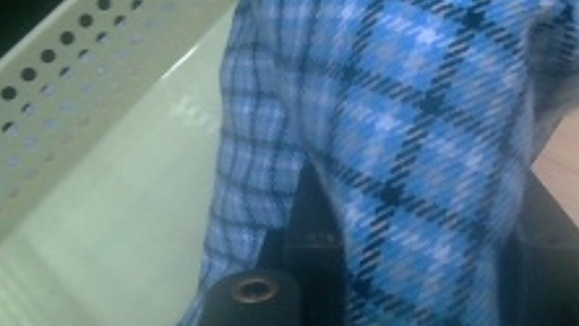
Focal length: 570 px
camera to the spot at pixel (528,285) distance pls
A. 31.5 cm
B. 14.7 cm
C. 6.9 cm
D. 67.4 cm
C
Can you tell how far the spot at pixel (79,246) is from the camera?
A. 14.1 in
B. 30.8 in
A
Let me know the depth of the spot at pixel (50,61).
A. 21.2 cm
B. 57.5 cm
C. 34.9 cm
C
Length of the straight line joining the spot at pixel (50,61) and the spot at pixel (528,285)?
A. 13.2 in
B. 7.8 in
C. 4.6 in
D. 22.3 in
A
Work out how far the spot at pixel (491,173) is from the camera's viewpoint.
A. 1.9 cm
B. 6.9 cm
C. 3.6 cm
B
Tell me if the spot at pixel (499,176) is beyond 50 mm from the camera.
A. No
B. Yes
B
